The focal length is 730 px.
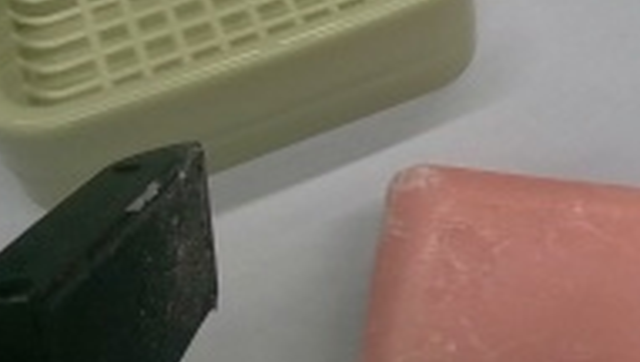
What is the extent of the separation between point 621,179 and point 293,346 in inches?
3.48

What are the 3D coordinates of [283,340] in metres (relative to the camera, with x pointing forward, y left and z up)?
(0.164, 0.007, -0.034)

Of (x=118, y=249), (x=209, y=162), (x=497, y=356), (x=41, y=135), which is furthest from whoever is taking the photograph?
(x=209, y=162)

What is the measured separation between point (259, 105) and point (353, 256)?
0.042m

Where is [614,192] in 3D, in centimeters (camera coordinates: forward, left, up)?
(13.9, -5.9, -0.3)

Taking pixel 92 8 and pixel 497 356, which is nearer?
pixel 497 356

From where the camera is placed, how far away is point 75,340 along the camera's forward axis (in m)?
0.070

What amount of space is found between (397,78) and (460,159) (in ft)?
0.085

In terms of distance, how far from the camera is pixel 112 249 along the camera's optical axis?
7.5 centimetres

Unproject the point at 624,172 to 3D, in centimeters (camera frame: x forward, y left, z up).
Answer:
(17.3, -7.6, 0.2)

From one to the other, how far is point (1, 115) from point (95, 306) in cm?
10.4

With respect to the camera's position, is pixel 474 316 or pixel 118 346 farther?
pixel 474 316

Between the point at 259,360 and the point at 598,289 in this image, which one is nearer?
the point at 598,289

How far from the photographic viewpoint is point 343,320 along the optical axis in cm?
16.4

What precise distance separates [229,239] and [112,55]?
5.5 centimetres

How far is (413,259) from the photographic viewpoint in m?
0.137

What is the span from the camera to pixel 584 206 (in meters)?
0.137

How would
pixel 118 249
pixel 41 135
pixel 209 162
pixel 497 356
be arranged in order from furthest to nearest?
pixel 209 162, pixel 41 135, pixel 497 356, pixel 118 249

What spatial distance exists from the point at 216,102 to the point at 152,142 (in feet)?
0.056

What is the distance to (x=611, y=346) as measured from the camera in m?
0.123

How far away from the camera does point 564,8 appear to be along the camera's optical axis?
0.662 feet

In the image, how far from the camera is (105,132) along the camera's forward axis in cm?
16.5

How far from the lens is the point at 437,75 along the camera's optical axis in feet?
0.616
